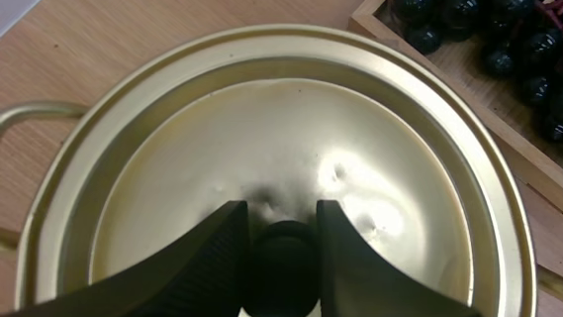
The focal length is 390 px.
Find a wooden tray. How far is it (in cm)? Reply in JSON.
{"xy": [537, 161], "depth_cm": 18.8}
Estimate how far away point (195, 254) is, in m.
0.087
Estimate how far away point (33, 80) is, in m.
0.215
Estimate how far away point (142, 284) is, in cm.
7.1
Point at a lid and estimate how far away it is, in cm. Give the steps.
Location: (282, 119)
Edge pixels: (58, 155), (520, 203)
Span in pixels = sqrt((520 - 58)**2 + (203 - 155)**2) = 464 px
Physical span ~ 16.2 cm
Depth = focal length * physical span / span in pixels = 390 * 16.2 / 464 = 13.6 cm
